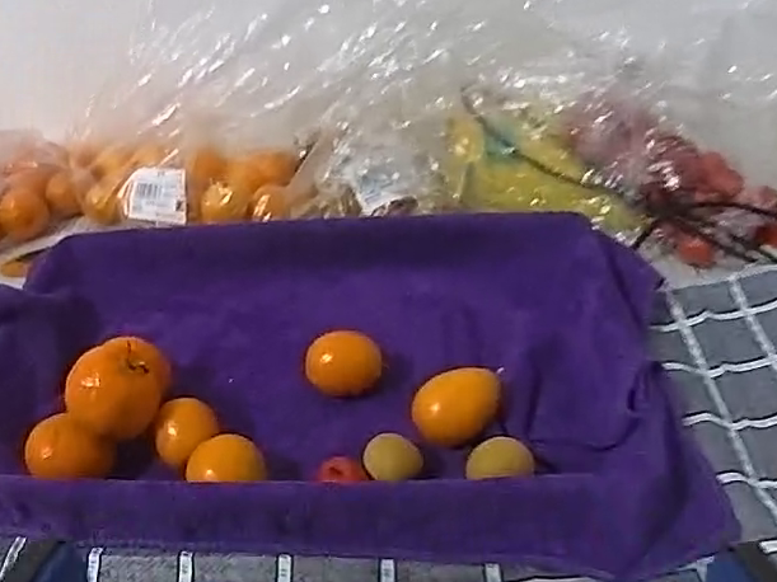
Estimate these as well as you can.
If a gripper carried one of them right in front of its camera, which would leave more of the scene visible, the oval orange fruit near [455, 406] or the purple towel near [307, 278]?
Options: the oval orange fruit | the purple towel
the oval orange fruit
If told to leave out the wider object, which of the oval orange fruit near [455, 406] or the purple towel near [307, 278] would you keep?
Options: the purple towel | the oval orange fruit
the oval orange fruit
